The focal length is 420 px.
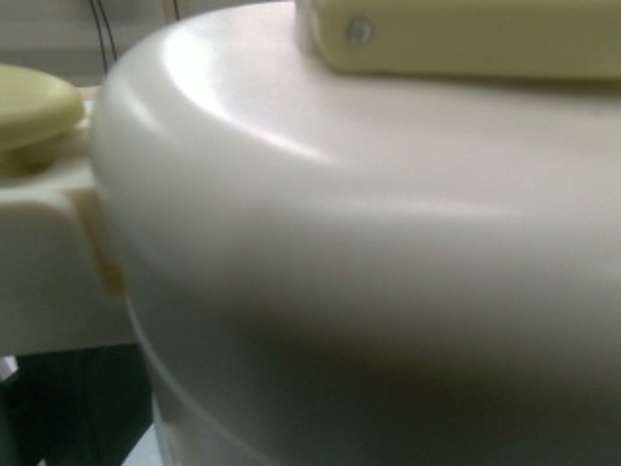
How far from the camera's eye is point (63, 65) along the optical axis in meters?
1.214

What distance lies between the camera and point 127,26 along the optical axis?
1235 millimetres

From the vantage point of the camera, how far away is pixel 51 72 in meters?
1.213

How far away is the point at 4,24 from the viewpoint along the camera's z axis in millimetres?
1116
